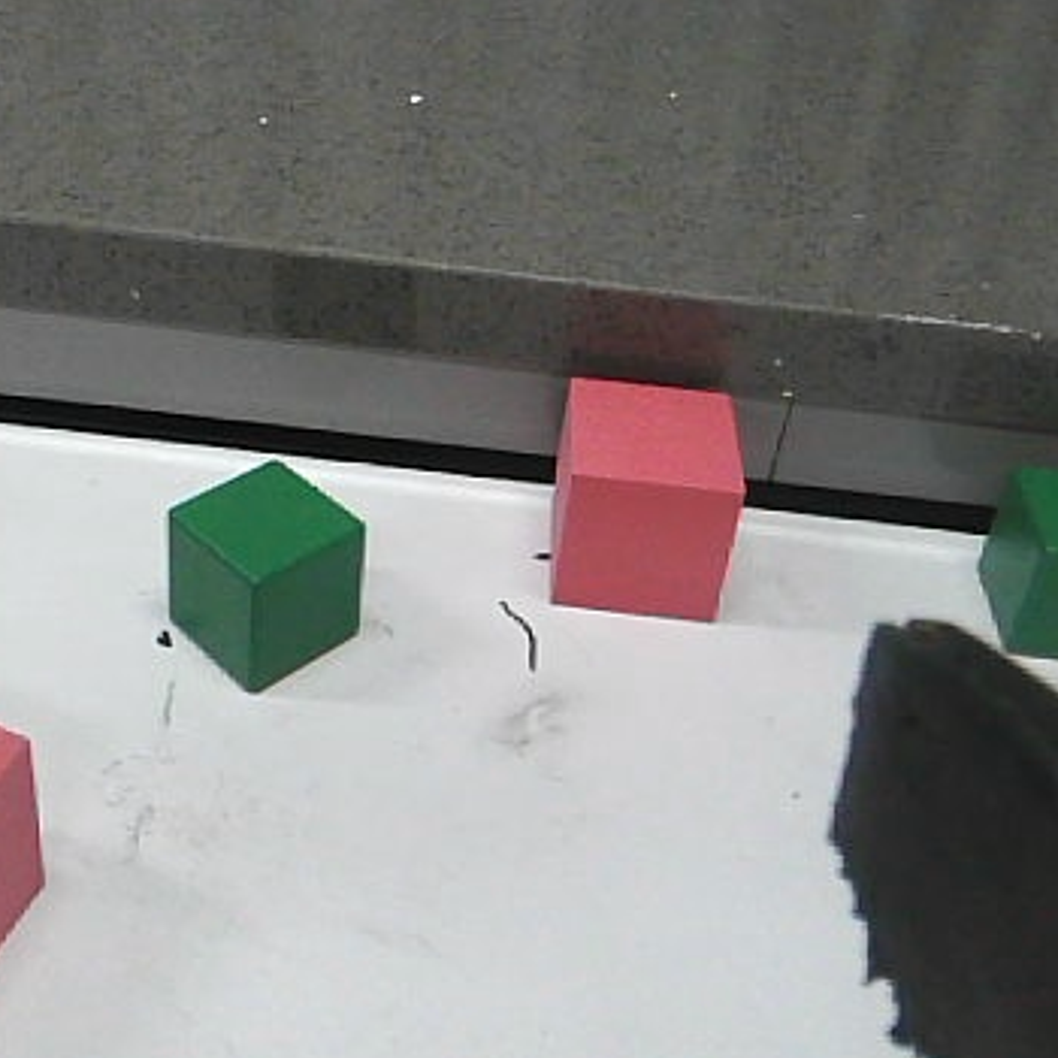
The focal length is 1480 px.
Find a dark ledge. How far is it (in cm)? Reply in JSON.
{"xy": [941, 161], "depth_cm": 65.4}
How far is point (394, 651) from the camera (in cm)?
51.3
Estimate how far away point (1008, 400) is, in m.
0.551
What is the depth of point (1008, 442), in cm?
56.4
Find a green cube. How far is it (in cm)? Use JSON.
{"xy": [267, 554], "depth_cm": 47.6}
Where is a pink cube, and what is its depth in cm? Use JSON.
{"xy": [651, 454], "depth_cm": 51.7}
